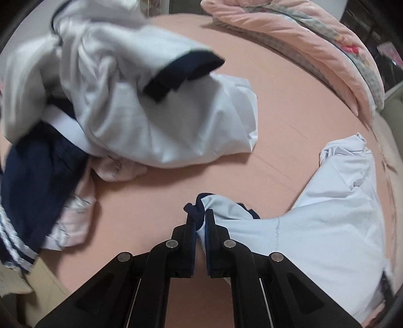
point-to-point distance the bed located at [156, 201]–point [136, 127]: 8.0 cm
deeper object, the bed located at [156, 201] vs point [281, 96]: point [281, 96]
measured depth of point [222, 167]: 18.2 cm
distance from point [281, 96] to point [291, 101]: 2.4 cm
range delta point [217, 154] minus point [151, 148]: 3.8 cm
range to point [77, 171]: 10.1 cm
